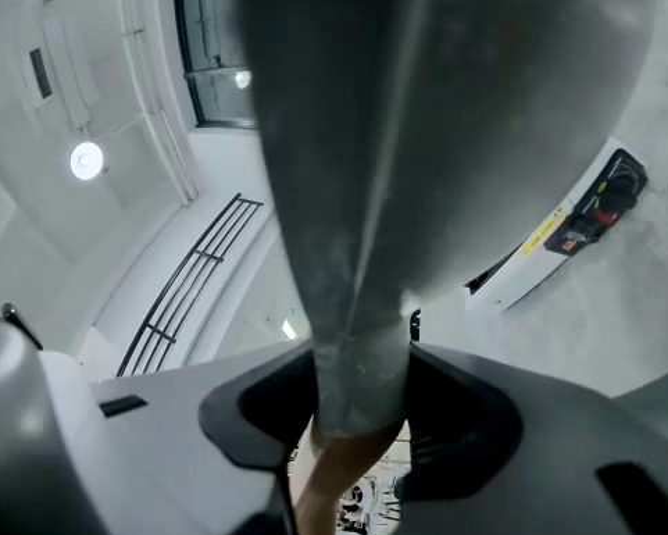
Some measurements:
Query: Is the camera more than 20 feet away from pixel 196,298? Return a boolean.
Result: false
Query: In this image, is pixel 190,182 over 30 feet away from the camera? Return a boolean.
Result: false
Query: distance from pixel 202,273 to pixel 196,298 in feet?
Result: approximately 1.6 feet
Query: Say whether pixel 225,263 is located less than 20 feet from the camera that shot this. Return a boolean.
Result: true
